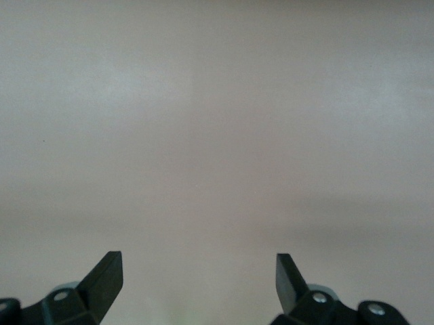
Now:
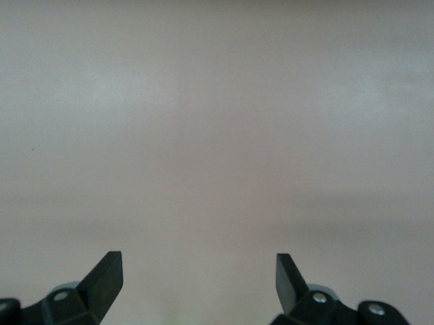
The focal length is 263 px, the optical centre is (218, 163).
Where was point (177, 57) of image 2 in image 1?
[194, 53]
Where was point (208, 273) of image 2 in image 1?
[216, 273]
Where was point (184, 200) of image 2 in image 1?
[194, 198]
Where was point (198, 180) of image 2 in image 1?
[210, 178]
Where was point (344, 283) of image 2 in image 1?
[355, 289]
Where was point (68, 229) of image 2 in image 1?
[76, 222]
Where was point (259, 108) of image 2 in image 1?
[275, 107]
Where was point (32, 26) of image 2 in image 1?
[48, 16]
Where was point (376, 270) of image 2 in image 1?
[388, 277]
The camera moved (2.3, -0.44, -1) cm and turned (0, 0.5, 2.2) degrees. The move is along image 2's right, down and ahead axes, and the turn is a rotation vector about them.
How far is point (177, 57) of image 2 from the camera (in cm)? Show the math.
In image 1: (194, 53)
Lens distortion: small
With the camera's turn undone = (194, 53) rotated by (0, -0.5, -2.2) degrees = (187, 54)
Shift in x = 187 - 177 = 10 px
Pixels from centre = 187 - 218 = -31 px
Depth = (focal length * move right - pixels from centre * move ahead) / shift = (263 * 2.3 - (-31) * (-1)) / 10 = (604.9 - 31) / 10 = 573.9 / 10 = 57.4 cm
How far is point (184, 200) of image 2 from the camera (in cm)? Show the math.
In image 1: (194, 198)
Lens distortion: small
With the camera's turn undone = (194, 198) rotated by (0, -0.5, -2.2) degrees = (193, 199)
Shift in x = 193 - 184 = 9 px, too small to triangulate
Depth by eye ~ 61.3 cm
